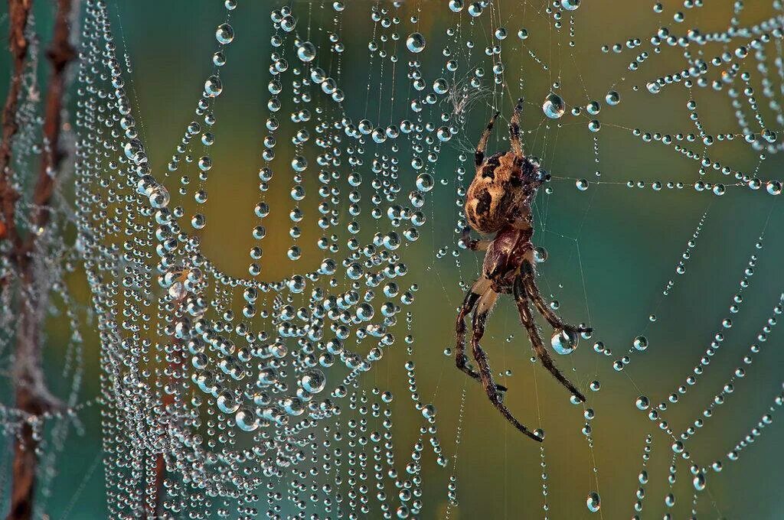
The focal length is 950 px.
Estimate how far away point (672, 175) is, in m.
0.088
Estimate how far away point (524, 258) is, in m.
0.062
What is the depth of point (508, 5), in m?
0.074
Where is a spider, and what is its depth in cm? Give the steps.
Location: (507, 261)
Edges: (497, 112), (523, 432)
Size in pixels = sqrt((523 - 497)^2 + (432 - 112)^2) = 321 px
True size: about 2.1 cm
Depth = focal length * true size / size in pixels = 950 * 2.1 / 321 = 6.2 cm
